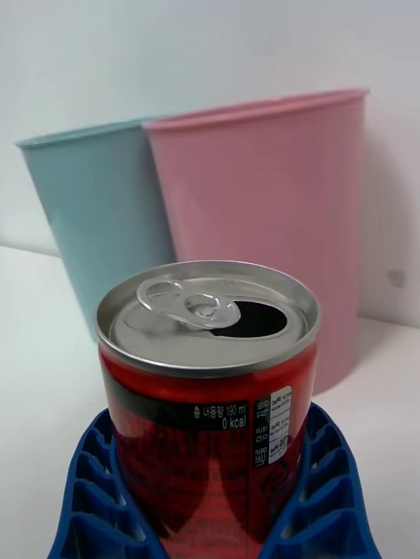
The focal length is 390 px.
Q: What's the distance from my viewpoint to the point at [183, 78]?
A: It's 16 inches away.
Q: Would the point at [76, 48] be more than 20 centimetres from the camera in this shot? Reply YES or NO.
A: YES.
